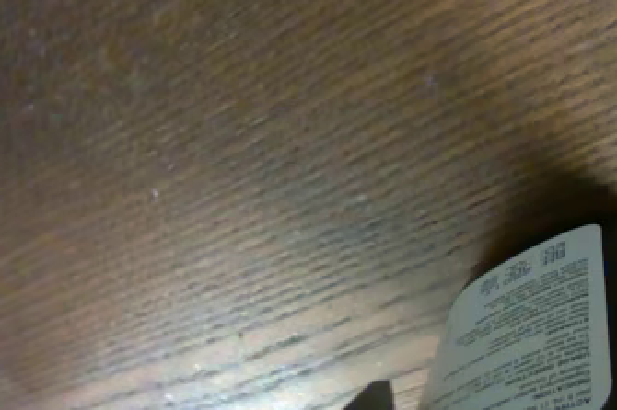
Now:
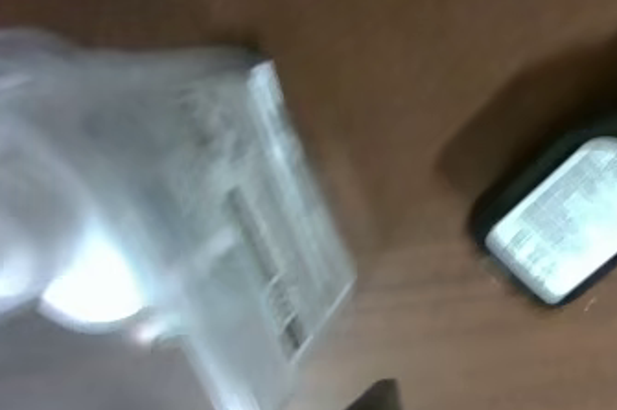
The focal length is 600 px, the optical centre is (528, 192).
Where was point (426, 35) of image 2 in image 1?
out of view
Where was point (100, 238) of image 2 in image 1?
out of view
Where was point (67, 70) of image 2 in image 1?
out of view
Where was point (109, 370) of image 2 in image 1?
out of view
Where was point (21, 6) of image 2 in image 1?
out of view
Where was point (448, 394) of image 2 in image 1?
out of view
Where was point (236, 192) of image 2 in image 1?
out of view
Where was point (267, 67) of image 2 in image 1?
out of view
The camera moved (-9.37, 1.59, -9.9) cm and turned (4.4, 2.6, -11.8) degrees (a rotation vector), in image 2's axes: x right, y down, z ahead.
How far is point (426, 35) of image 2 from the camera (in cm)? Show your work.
Same point in image 1: out of view, so can't triangulate
Estimated depth ≈ 22.0 cm
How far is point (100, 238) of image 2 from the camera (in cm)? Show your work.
Same point in image 1: out of view, so can't triangulate
Estimated depth ≈ 14.5 cm
